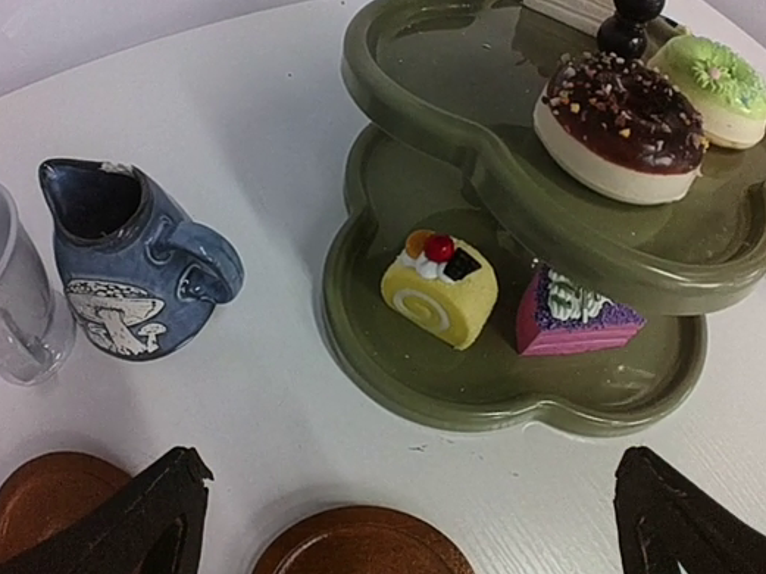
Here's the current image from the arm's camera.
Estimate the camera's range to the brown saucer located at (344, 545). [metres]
0.200 metres
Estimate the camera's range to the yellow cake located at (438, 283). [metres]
0.245 metres
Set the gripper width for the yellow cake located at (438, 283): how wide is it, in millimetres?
56 millimetres
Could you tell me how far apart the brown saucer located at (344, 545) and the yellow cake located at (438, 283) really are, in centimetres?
13.6 centimetres
